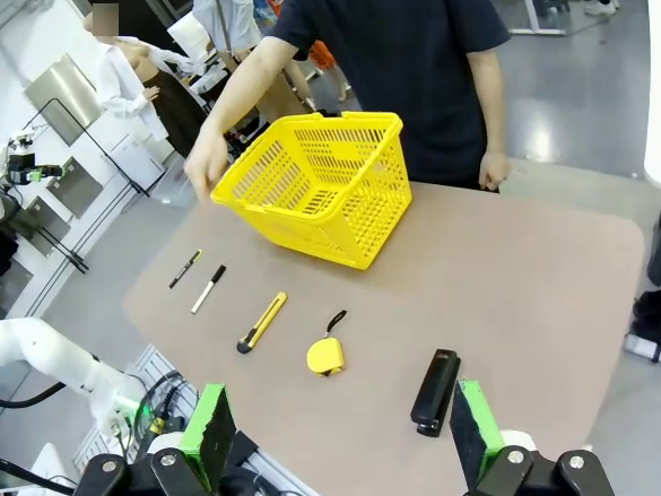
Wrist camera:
> By how much does the camera's distance to the surface at (96, 263) exceed its distance to the surface at (555, 389)?
(1) 317.8 cm (2) 123.9 cm (3) 198.4 cm (4) 77.3 cm
1
> So how far is the surface at (101, 492) from the surface at (644, 442)?
(1) 151.1 cm (2) 44.5 cm (3) 82.0 cm (4) 24.2 cm
1
> So how much further back is the surface at (26, 69) than the surface at (375, 88), then?
(1) 134.6 cm (2) 200.4 cm
2
> Find the distance between the surface at (132, 328) and the camera.
(1) 263.0 cm (2) 392.6 cm (3) 586.2 cm
1
> How far is the surface at (101, 492) from me, looking through this camera?
(1) 7.7 cm (2) 11.2 cm (3) 16.3 cm
1
> If I'm looking through this camera, how far away is the surface at (644, 442)?
(1) 28.7 cm (2) 95.2 cm (3) 15.8 cm (4) 52.3 cm
2
